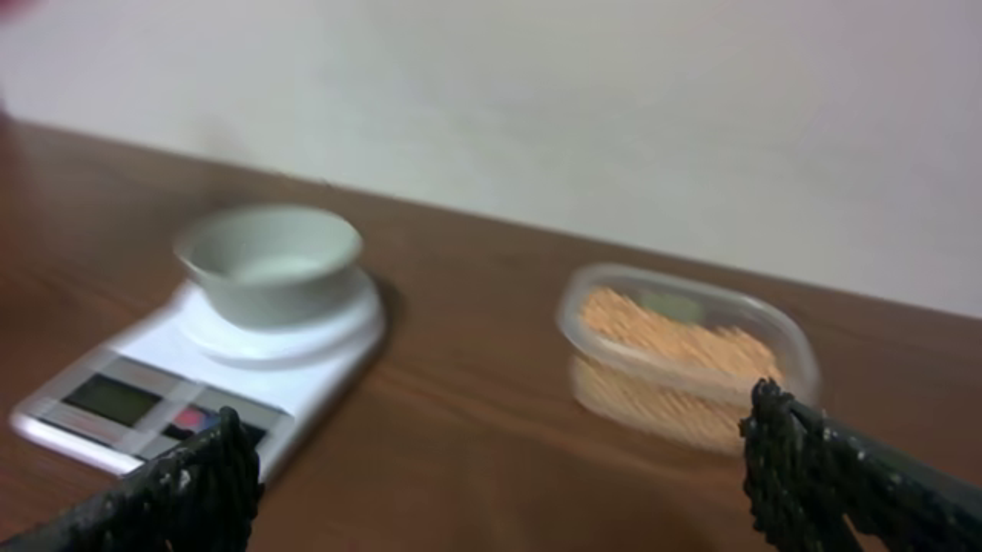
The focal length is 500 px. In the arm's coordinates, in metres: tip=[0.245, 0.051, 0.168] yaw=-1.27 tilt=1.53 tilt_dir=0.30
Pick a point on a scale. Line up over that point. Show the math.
Scale: pixel (146, 402)
Where the gripper would land: below the image
Error right in the image ≈ -0.194 m
Error up in the image ≈ 0.164 m
Image right, in the arm's axes = (cos(yaw), sin(yaw)) = (cos(-1.27), sin(-1.27)) = (0.296, -0.955)
Image up, in the arm's axes = (-sin(yaw), cos(yaw)) = (0.955, 0.296)
Move = error right · image right + error up · image up = -0.194 · (0.296, -0.955) + 0.164 · (0.955, 0.296) = (0.099, 0.234) m
New position = tip + move = (0.245, 0.051) + (0.099, 0.234) = (0.344, 0.285) m
Distance to move = √(0.099² + 0.234²) = 0.254 m
Lined up to begin with (within 0.02 m)? 0.254 ≥ 0.02, so no
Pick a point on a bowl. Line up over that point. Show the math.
Bowl: pixel (269, 261)
Where the gripper would land: below the image
Error right in the image ≈ -0.168 m
Error up in the image ≈ 0.296 m
Image right, in the arm's axes = (cos(yaw), sin(yaw)) = (cos(-1.27), sin(-1.27)) = (0.296, -0.955)
Image up, in the arm's axes = (-sin(yaw), cos(yaw)) = (0.955, 0.296)
Move = error right · image right + error up · image up = -0.168 · (0.296, -0.955) + 0.296 · (0.955, 0.296) = (0.233, 0.248) m
New position = tip + move = (0.245, 0.051) + (0.233, 0.248) = (0.478, 0.299) m
Distance to move = √(0.233² + 0.248²) = 0.340 m
Lined up to begin with (within 0.02 m)? 0.340 ≥ 0.02, so no
